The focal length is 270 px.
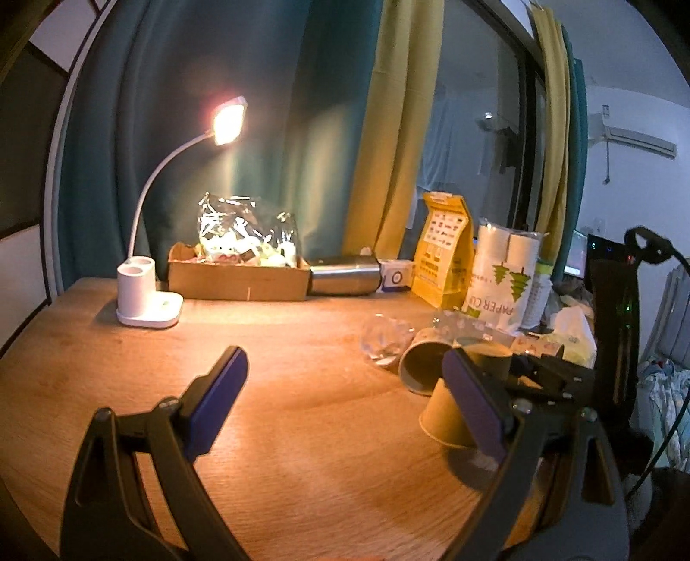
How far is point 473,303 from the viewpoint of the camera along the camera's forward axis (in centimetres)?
53.3

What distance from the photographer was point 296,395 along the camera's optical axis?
255 millimetres

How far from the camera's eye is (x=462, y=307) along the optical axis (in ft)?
1.887

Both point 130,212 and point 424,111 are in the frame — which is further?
point 424,111

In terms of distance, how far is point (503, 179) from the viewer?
1.224m

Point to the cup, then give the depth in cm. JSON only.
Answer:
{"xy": [449, 418], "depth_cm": 17.3}

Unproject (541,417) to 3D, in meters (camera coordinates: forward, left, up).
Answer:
(0.060, -0.064, -0.044)

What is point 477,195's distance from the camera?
142.7 centimetres

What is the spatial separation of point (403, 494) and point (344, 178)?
1.669 ft

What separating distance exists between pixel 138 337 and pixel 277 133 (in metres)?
0.472

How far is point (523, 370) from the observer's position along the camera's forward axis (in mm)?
178

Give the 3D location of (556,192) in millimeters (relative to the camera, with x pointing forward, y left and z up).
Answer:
(950, -1068, 443)

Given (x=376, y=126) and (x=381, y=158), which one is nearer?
(x=376, y=126)

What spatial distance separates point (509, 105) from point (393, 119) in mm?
1206

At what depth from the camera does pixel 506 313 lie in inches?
19.17

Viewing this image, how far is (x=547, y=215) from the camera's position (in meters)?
0.984

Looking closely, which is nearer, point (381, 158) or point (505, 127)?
point (381, 158)

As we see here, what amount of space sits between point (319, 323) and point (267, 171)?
1.109 ft
